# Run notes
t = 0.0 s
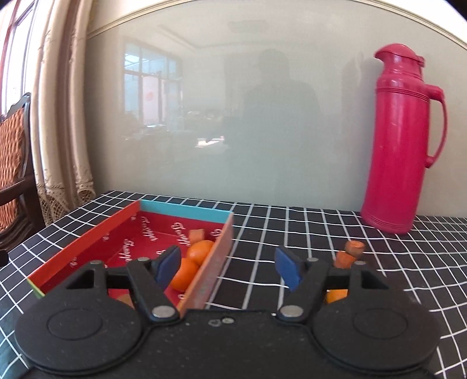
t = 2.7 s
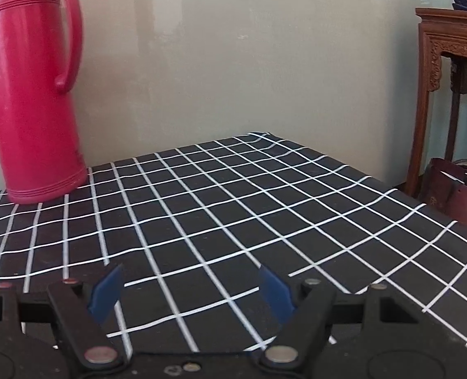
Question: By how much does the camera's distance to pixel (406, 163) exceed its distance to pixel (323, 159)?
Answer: about 505 mm

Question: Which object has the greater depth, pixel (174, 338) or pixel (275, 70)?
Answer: pixel (275, 70)

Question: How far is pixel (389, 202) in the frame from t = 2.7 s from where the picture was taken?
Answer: about 320 mm

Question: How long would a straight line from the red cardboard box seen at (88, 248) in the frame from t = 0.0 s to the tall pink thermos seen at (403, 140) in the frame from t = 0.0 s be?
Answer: about 533 mm

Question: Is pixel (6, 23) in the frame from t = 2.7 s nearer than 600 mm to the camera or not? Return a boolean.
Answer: true

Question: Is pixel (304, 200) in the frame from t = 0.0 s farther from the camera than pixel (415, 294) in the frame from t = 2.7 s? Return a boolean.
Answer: true

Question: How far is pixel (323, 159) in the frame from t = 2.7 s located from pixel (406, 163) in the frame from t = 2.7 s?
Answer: about 697 mm

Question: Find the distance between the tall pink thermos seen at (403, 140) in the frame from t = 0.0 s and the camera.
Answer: about 291 mm

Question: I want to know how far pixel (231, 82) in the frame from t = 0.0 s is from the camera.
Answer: about 444 mm

